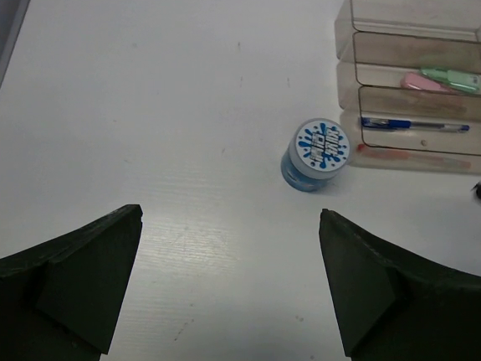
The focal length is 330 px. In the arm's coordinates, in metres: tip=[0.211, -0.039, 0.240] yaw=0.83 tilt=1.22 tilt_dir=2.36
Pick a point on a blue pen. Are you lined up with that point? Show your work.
Blue pen: at (380, 124)
Going straight down, the gripper lands at: (216, 261)
Offset right in the image: about 0.207 m
Offset up in the image: about 0.175 m
Image right, in the arm's axes = (cos(yaw), sin(yaw)) = (cos(0.83), sin(0.83)) = (0.675, 0.738)
Image up, in the arm's axes = (-sin(yaw), cos(yaw)) = (-0.738, 0.675)
Move = offset right * image right + offset up * image up = 0.207 * (0.675, 0.738) + 0.175 * (-0.738, 0.675) = (0.011, 0.271) m
Target = tip + move = (0.211, -0.039) + (0.011, 0.271) = (0.222, 0.232) m
Distance to move = sqrt(0.011^2 + 0.271^2) = 0.271 m
Lined up (within 0.02 m)? 0.271 >= 0.02, so no
